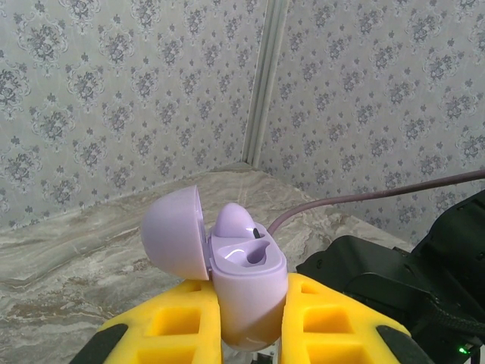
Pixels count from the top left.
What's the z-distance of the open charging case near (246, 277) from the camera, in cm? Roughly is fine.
About 7cm.
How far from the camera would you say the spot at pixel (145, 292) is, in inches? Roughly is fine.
17in.
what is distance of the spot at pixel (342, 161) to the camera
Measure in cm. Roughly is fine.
I'd say 78cm.
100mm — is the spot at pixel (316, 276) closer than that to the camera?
No.
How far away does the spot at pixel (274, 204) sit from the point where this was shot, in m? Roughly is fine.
Somewhere near 0.71m.
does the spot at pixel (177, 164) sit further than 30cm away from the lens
Yes.
